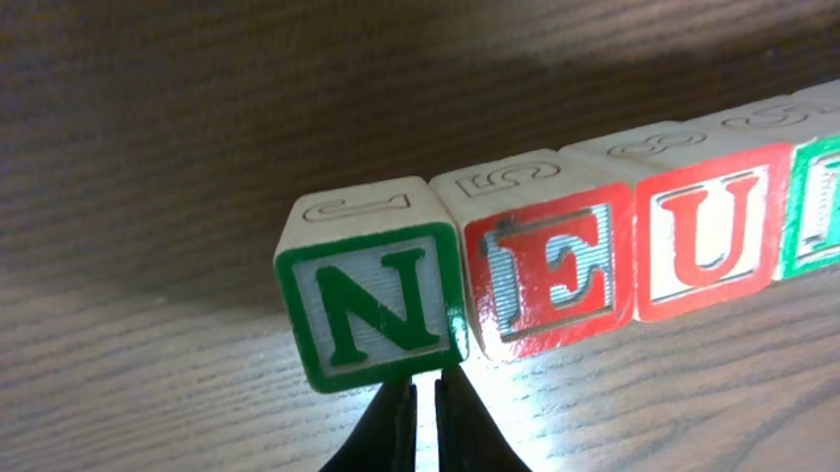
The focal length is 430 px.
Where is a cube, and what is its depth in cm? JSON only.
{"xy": [365, 256], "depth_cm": 6.6}
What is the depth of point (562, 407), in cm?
12.8
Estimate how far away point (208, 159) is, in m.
0.09
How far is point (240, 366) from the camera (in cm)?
10.5
